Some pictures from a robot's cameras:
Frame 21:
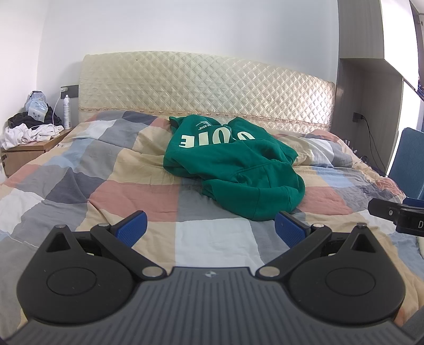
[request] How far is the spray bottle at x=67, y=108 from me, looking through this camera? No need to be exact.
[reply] 1.11 m
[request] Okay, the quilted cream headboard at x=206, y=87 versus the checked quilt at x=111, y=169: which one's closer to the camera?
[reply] The checked quilt
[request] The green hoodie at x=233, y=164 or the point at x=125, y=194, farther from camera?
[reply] The green hoodie at x=233, y=164
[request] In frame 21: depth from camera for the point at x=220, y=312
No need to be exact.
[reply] 0.04 m
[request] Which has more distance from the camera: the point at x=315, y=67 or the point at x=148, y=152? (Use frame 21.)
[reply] The point at x=315, y=67
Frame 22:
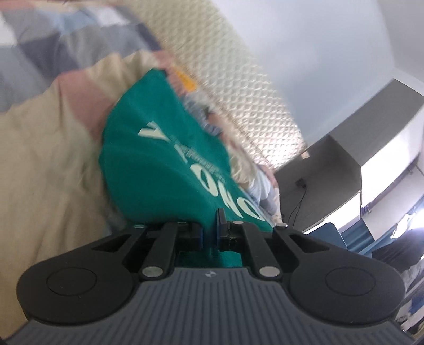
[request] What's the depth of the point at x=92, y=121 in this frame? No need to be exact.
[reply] 0.38 m
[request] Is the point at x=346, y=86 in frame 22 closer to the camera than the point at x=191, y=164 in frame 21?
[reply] No
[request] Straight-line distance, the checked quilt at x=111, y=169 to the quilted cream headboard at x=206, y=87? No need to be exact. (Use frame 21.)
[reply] 0.81 m
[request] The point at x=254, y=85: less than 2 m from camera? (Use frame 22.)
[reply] Yes
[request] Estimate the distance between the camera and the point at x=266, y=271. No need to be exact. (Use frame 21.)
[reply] 0.06 m
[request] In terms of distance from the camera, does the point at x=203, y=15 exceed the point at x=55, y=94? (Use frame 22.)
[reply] Yes
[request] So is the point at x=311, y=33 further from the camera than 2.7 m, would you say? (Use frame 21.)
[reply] No
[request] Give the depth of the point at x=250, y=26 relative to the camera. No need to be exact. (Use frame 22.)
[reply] 1.03 m
